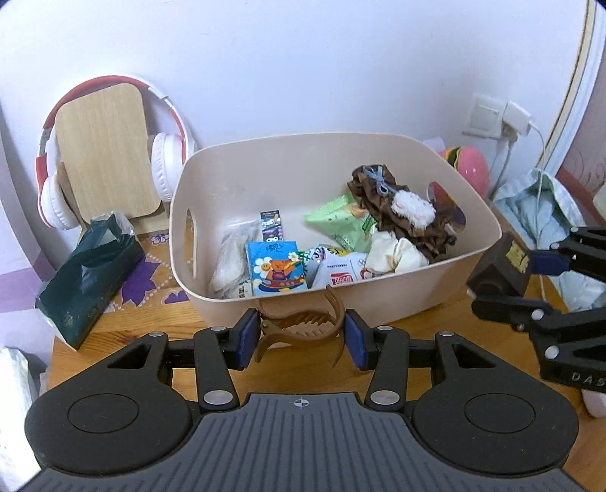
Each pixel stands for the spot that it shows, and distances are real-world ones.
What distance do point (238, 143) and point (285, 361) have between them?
0.780 feet

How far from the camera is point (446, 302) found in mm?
316

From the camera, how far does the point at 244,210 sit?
0.355 metres

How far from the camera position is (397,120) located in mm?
376

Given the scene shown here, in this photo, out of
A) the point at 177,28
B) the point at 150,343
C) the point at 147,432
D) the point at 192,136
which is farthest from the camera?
the point at 192,136

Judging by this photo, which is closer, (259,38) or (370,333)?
(370,333)

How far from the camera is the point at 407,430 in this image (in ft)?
0.162

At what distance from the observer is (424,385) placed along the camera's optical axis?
237 mm

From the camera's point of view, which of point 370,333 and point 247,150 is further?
point 247,150

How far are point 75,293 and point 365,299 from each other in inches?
12.13

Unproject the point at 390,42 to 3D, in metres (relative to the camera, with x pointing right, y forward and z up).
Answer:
(0.123, 0.294, 0.297)

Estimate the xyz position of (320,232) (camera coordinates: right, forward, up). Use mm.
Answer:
(23, 355, 29)

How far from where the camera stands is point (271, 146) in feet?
1.026

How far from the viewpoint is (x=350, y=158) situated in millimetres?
346

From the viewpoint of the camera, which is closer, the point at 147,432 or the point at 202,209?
the point at 147,432

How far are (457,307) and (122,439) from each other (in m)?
0.362

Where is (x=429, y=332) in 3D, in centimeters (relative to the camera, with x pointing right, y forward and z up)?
(14.5, 28.9, -8.7)

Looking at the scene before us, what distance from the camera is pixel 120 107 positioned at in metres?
0.252

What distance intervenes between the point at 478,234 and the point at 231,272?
0.265 m

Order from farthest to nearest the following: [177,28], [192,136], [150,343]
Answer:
[192,136] → [177,28] → [150,343]

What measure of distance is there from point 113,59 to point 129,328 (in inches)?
12.46

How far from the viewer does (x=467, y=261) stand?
0.216 m

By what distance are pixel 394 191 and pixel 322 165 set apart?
113 millimetres
